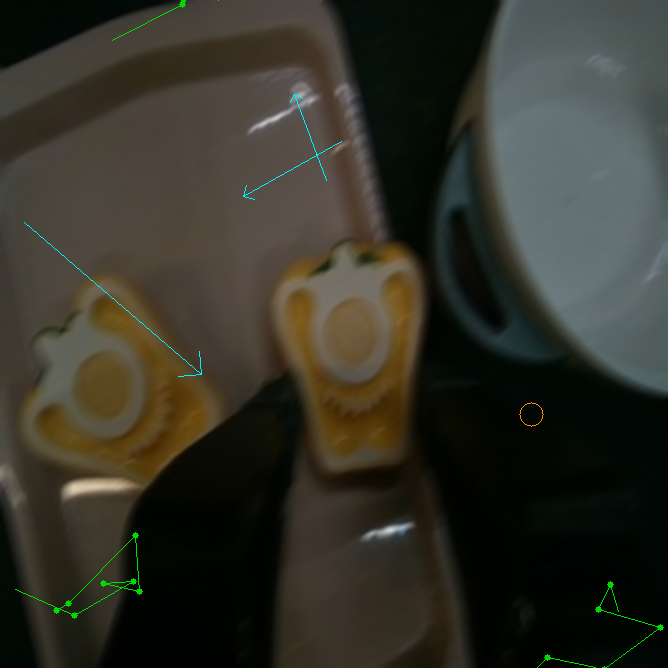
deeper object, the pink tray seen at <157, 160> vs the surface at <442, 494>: pink tray seen at <157, 160>
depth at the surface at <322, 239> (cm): 15.8
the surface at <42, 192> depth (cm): 15.1
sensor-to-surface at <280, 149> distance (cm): 16.0
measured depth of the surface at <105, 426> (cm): 12.2
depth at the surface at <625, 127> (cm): 16.9
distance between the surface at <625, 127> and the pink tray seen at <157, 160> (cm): 19.0
